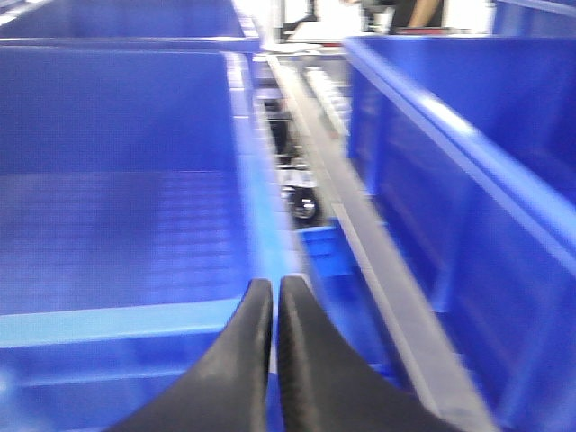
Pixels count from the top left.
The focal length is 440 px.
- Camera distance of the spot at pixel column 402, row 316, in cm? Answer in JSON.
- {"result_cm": 36.7}
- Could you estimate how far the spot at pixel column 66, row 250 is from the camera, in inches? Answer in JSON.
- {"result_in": 17.6}
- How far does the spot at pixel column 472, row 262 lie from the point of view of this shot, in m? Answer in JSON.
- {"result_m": 0.331}
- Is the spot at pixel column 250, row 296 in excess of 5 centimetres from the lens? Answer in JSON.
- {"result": true}
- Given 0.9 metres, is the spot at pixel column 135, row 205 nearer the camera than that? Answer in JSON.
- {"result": true}
